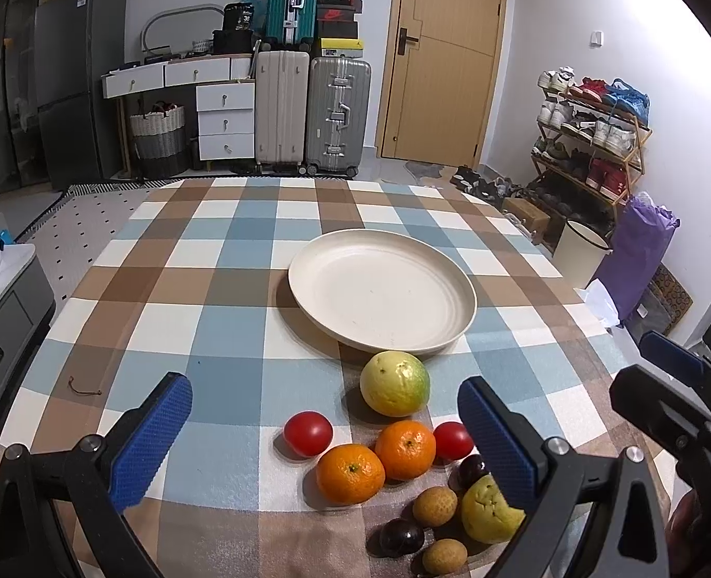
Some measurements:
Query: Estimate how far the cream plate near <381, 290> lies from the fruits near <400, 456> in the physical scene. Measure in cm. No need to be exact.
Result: 20 cm
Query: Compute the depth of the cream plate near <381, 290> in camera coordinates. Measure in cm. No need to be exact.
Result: 36 cm
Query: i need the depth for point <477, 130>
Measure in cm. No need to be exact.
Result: 251 cm
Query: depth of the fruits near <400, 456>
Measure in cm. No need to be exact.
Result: 19 cm
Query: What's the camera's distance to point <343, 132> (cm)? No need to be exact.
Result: 181 cm
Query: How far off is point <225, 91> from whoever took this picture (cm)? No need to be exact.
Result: 154 cm
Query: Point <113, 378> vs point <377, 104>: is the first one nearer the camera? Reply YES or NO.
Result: YES
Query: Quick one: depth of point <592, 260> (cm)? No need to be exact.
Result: 112 cm
